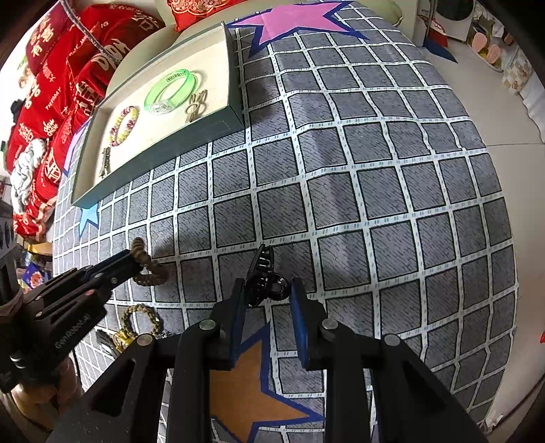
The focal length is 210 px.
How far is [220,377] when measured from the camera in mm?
151

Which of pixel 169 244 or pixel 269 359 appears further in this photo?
pixel 169 244

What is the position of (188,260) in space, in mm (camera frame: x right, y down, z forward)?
(-69, 24, 173)

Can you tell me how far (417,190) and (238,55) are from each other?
0.845ft

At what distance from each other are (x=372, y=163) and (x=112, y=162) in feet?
1.064

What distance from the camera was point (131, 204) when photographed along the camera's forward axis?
20.7cm

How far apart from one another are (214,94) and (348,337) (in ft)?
0.807

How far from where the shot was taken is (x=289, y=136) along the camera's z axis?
0.161m

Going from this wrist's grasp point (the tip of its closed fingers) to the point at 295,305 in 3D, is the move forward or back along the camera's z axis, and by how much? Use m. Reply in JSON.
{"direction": "back", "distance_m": 0.036}

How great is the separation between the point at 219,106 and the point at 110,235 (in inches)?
8.14

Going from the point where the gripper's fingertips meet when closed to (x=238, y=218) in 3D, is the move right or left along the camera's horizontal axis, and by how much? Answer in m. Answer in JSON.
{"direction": "left", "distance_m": 0.024}

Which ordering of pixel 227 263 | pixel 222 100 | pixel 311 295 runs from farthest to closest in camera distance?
pixel 222 100, pixel 227 263, pixel 311 295

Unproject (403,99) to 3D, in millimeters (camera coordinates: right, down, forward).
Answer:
(128, -126, 136)

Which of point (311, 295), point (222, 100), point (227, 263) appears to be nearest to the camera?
point (311, 295)

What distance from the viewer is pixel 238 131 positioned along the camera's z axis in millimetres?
177

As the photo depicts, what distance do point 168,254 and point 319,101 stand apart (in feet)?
0.646

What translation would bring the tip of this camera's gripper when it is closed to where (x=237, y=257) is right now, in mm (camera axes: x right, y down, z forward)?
(-24, -17, 31)

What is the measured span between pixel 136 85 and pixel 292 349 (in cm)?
44.1

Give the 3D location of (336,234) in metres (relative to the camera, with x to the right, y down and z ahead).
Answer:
(0.048, 0.001, 0.140)

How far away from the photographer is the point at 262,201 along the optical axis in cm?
16.0

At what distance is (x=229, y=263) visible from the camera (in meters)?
0.162

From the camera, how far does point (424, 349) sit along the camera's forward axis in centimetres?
10.8

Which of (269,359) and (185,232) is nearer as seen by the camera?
(269,359)

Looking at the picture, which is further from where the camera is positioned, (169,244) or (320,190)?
(169,244)

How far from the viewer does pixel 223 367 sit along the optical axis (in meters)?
0.060

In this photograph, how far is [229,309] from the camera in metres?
0.083

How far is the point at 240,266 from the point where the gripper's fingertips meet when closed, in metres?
0.038
